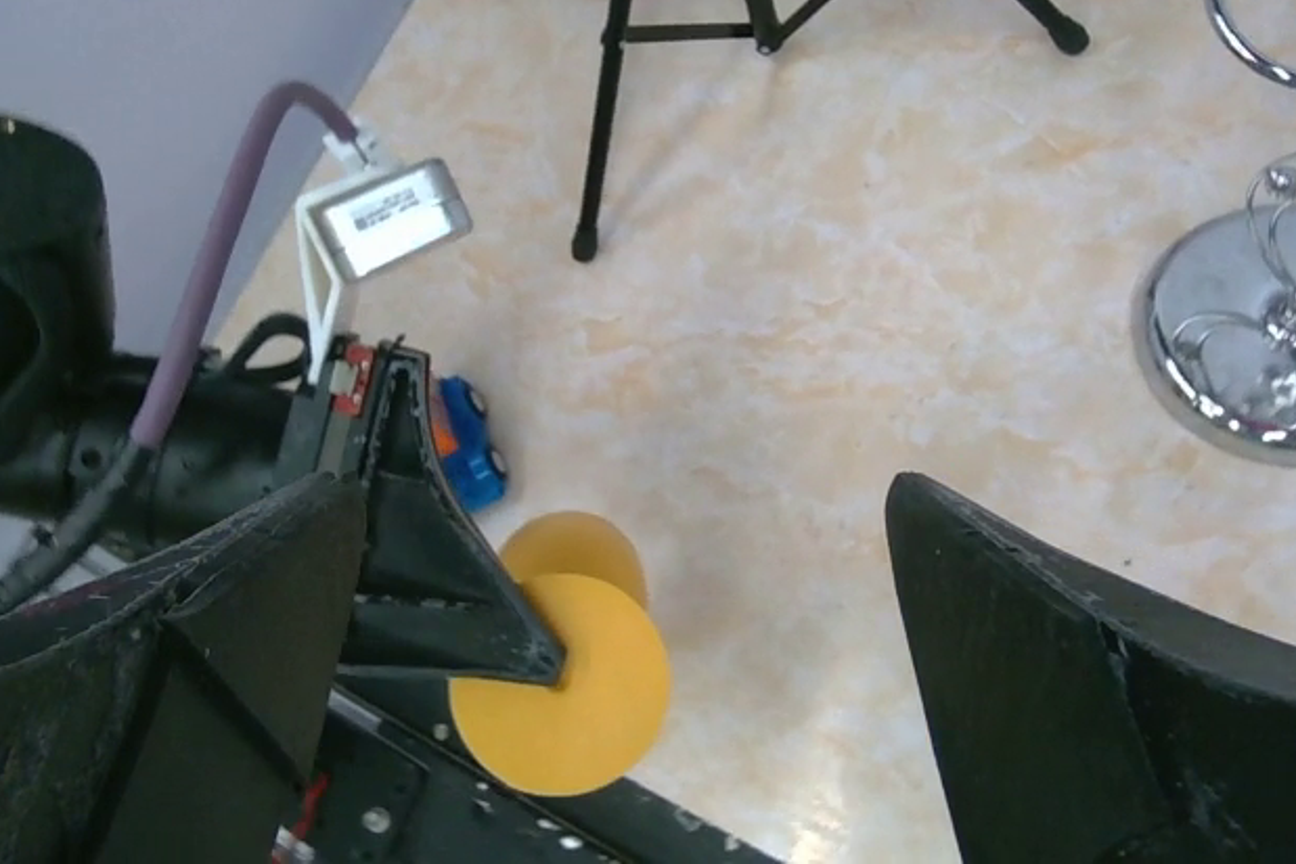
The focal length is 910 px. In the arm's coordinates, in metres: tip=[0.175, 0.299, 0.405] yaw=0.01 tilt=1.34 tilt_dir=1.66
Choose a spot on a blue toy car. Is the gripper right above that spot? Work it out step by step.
Blue toy car: pixel (472, 461)
Where the gripper would land: (863, 717)
Error right in the picture ≈ -0.225 m
Error up in the picture ≈ 0.157 m
Picture right, in the arm's axes = (cos(yaw), sin(yaw)) = (cos(0.01), sin(0.01)) = (1.000, 0.010)
Picture up, in the arm's axes = (-sin(yaw), cos(yaw)) = (-0.010, 1.000)
Move = error right × picture right + error up × picture up = -0.225 × (1.000, 0.010) + 0.157 × (-0.010, 1.000) = (-0.227, 0.155) m
New position = tip + move = (0.175, 0.299) + (-0.227, 0.155) = (-0.052, 0.454) m
Length of the move = √((-0.227)² + 0.155²) = 0.275 m
Lined up (within 0.02 m)? 0.275 ≥ 0.02, so no
